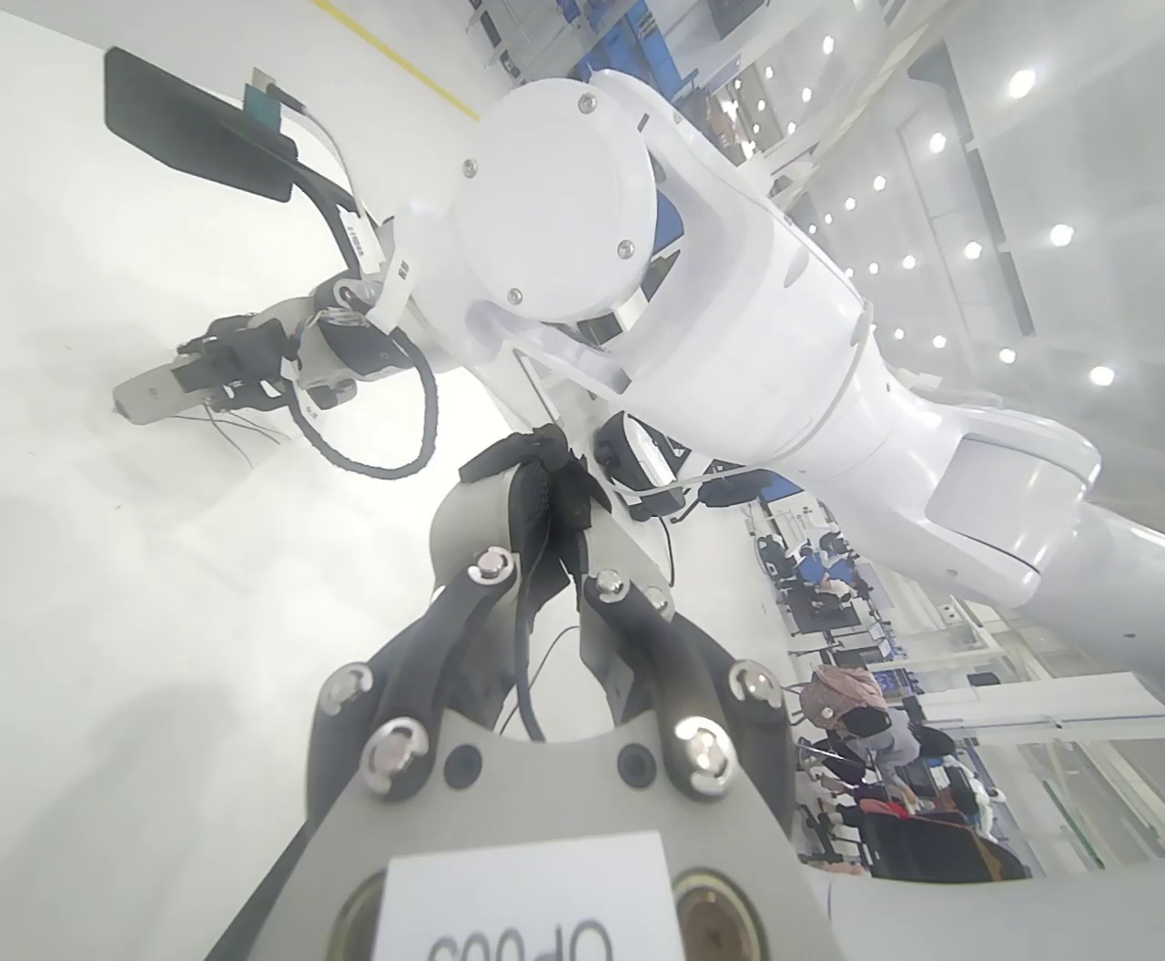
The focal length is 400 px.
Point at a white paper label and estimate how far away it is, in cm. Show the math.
Location: (588, 899)
Endpoints: (384, 896), (672, 896)
Span in pixels = 672 - 384 = 288 px
True span ≈ 3.4 cm
Distance = focal length · true span / span in pixels = 400 · 3.4 / 288 = 4.7 cm
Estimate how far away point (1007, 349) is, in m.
4.752
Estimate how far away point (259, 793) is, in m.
0.259
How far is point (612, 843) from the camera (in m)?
0.053
